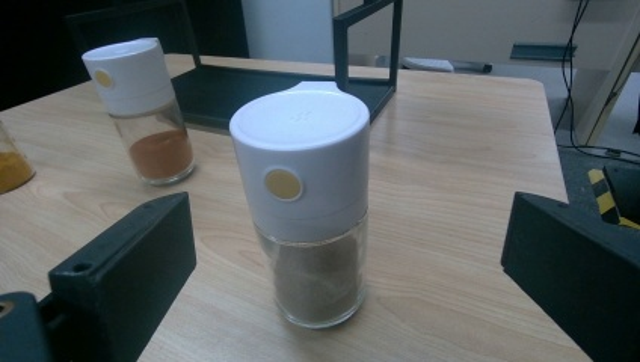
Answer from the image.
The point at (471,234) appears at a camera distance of two hundred sixty-one millimetres.
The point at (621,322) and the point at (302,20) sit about one thousand nine hundred twenty-six millimetres from each other.
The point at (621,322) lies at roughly sixty-two millimetres from the camera.
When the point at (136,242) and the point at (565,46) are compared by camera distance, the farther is the point at (565,46).
